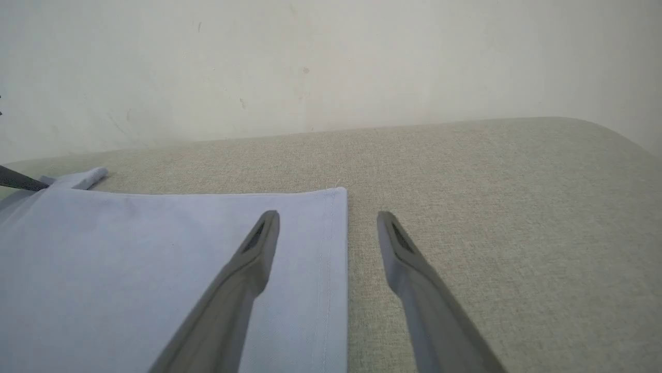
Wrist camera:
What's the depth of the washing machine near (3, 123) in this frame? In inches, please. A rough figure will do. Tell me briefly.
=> This image doesn't seem to have a washing machine in it.
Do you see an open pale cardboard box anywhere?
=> No.
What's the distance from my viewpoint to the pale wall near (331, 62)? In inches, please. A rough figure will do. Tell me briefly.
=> The pale wall near (331, 62) lies at roughly 18 inches from the camera.
